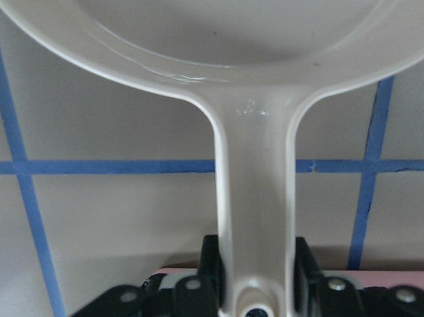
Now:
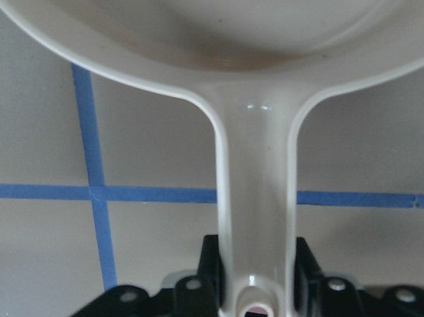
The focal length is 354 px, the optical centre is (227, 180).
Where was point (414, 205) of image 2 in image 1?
[313, 170]
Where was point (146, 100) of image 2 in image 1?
[58, 78]
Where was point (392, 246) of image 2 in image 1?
[298, 209]
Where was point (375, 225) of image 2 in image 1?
hidden
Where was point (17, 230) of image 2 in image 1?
out of view
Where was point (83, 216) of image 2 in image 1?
[10, 190]
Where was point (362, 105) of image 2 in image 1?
hidden
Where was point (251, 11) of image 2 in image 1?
out of view
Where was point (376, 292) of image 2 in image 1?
hidden
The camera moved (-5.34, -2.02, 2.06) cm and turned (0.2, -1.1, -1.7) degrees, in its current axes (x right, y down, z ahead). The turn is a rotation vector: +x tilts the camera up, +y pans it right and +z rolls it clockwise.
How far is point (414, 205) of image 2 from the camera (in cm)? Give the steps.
In image 1: (313, 170)
Lens distortion: small
With the camera's turn undone = (313, 170) rotated by (-0.2, 1.1, 1.7) degrees = (320, 174)
Shift in x = 320 - 414 = -94 px
Pixels from centre = 320 - 227 = 93 px
Depth = (focal length * move right - pixels from centre * move ahead) / shift = (354 * (-5.34) - 93 * 2.06) / (-94) = (-1890.36 - 191.58) / (-94) = -2081.94 / (-94) = 22.1 cm
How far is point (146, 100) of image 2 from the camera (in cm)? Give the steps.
In image 1: (58, 78)
Lens distortion: small
With the camera's turn undone = (58, 78) rotated by (-0.2, 1.1, 1.7) degrees = (69, 75)
Shift in x = 69 - 146 = -77 px
Pixels from centre = 69 - 227 = -158 px
Depth = (focal length * move right - pixels from centre * move ahead) / shift = (354 * (-5.34) - (-158) * 2.06) / (-77) = (-1890.36 - (-325.48)) / (-77) = -1564.88 / (-77) = 20.3 cm
